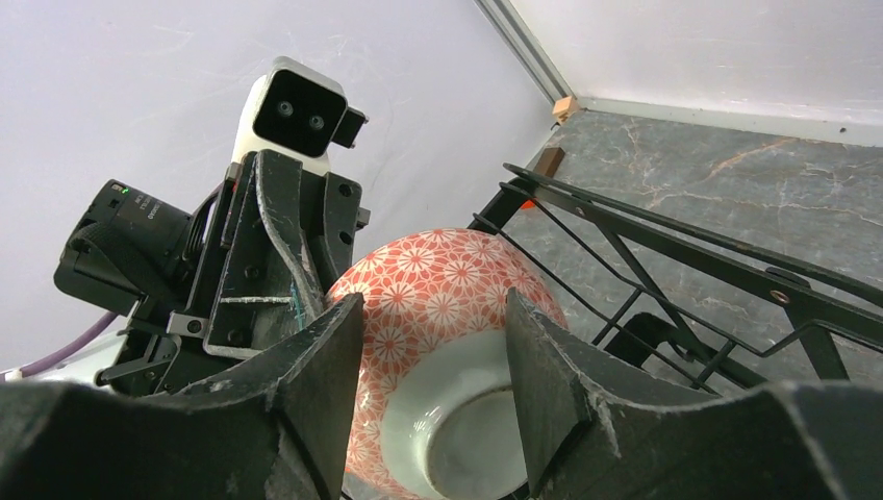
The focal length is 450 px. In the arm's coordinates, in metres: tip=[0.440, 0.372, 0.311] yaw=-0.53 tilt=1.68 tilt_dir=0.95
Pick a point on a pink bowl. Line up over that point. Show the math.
Pink bowl: at (433, 434)
Going straight down, the gripper lands at: (434, 302)
Error right in the picture ≈ -0.010 m
Error up in the picture ≈ -0.038 m
Picture right, in the arm's axes = (cos(yaw), sin(yaw)) = (cos(-0.53), sin(-0.53)) = (0.863, -0.506)
Picture up, in the arm's axes = (-sin(yaw), cos(yaw)) = (0.506, 0.863)
Move = error right · picture right + error up · picture up = -0.010 · (0.863, -0.506) + (-0.038) · (0.506, 0.863) = (-0.028, -0.028) m
New position = tip + move = (0.440, 0.372) + (-0.028, -0.028) = (0.412, 0.344) m
Distance to move = √((-0.028)² + (-0.028)²) = 0.040 m
Lined up to begin with (within 0.02 m)? 0.040 ≥ 0.02, so no
